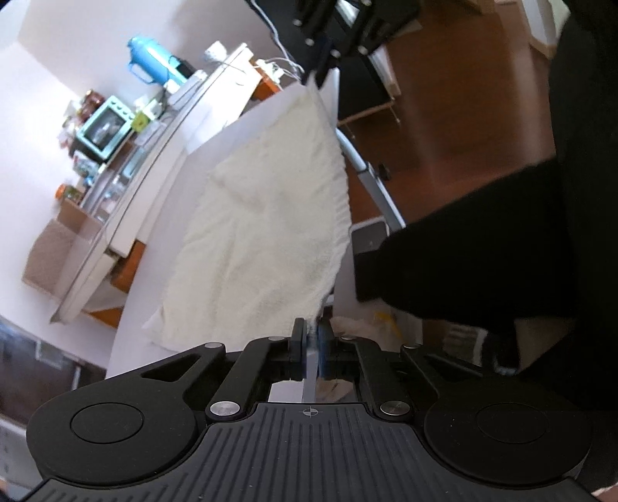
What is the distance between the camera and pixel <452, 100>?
45.3 in
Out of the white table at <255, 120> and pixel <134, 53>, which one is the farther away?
pixel <134, 53>
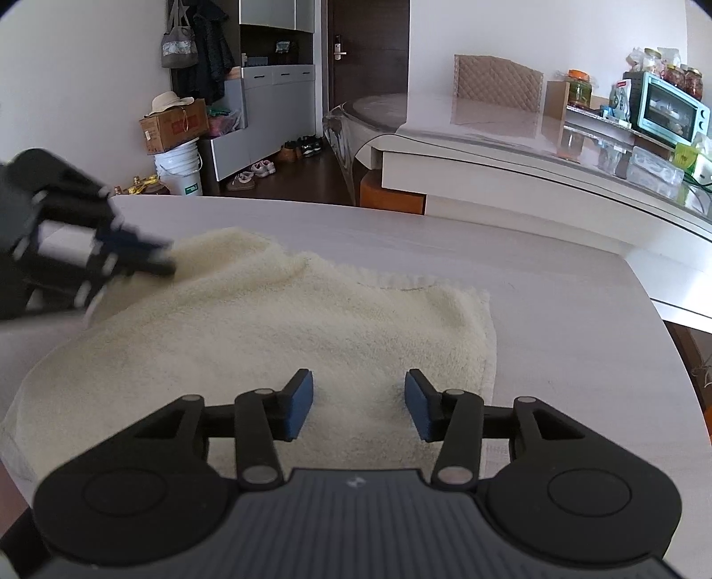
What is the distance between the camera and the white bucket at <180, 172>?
67.6 in
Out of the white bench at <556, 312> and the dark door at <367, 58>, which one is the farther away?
the dark door
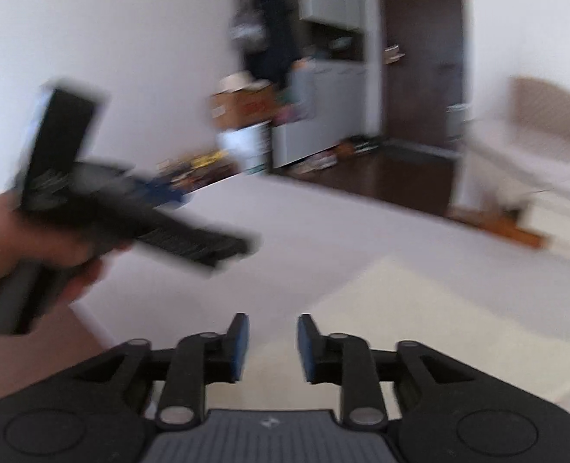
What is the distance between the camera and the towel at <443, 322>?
9.6 in
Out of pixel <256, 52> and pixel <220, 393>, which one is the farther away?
pixel <256, 52>
